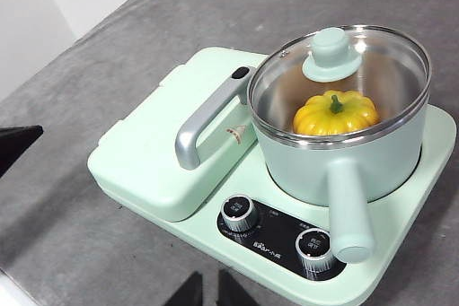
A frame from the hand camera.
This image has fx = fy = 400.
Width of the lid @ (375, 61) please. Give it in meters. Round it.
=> Best guess: 0.10 meters.
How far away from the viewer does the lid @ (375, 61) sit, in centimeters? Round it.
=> Close to 38 centimeters.
